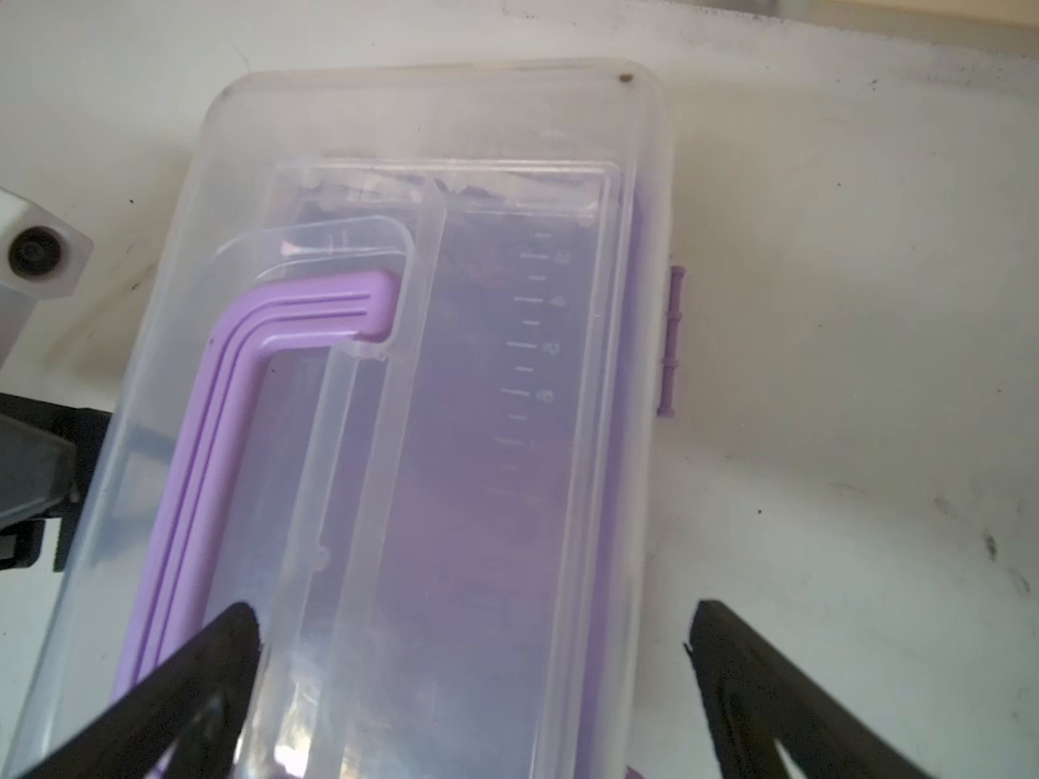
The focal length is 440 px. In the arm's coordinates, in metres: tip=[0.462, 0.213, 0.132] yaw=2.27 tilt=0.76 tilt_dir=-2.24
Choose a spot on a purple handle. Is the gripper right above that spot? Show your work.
Purple handle: pixel (310, 312)
Where the gripper would land: (517, 562)
Error right in the image ≈ -0.041 m
Error up in the image ≈ 0.070 m
Image right, in the arm's axes = (cos(yaw), sin(yaw)) = (cos(2.27), sin(2.27)) = (-0.644, 0.765)
Image up, in the arm's axes = (-sin(yaw), cos(yaw)) = (-0.765, -0.644)
Move = error right × image right + error up × image up = -0.041 × (-0.644, 0.765) + 0.070 × (-0.765, -0.644) = (-0.027, -0.076) m
Target = tip + move = (0.462, 0.213) + (-0.027, -0.076) = (0.435, 0.137) m
Length of the move = √((-0.027)² + (-0.076)²) = 0.081 m
Lined up (within 0.02 m)? 0.081 ≥ 0.02, so no
